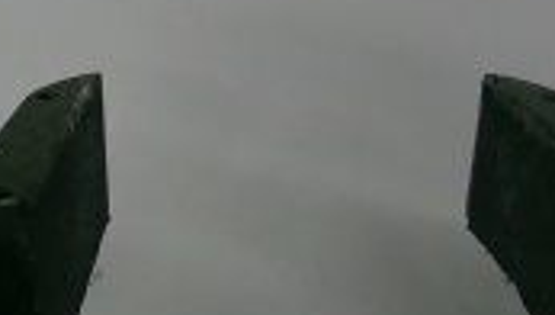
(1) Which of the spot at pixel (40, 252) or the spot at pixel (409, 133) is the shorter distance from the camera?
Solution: the spot at pixel (40, 252)
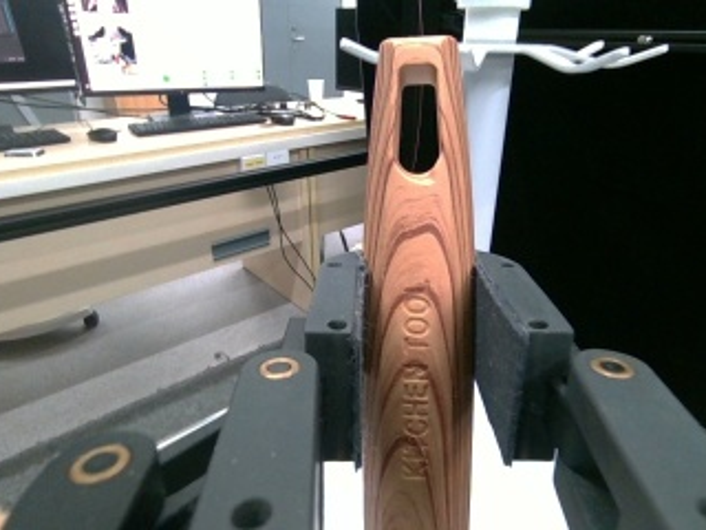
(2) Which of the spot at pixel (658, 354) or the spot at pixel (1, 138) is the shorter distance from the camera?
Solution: the spot at pixel (658, 354)
